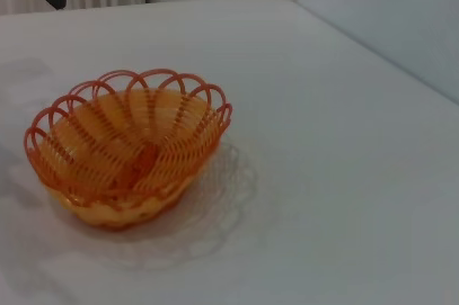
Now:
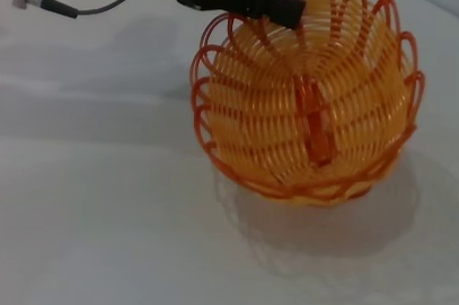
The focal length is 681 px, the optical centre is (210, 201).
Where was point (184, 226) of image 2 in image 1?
[152, 263]
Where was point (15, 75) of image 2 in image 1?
out of view
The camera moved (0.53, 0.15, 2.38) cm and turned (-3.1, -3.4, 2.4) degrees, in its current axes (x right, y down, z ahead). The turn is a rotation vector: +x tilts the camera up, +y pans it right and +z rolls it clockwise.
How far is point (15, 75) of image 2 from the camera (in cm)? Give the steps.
Match in image 1: out of view, so can't triangulate
Estimated depth ≈ 54.3 cm
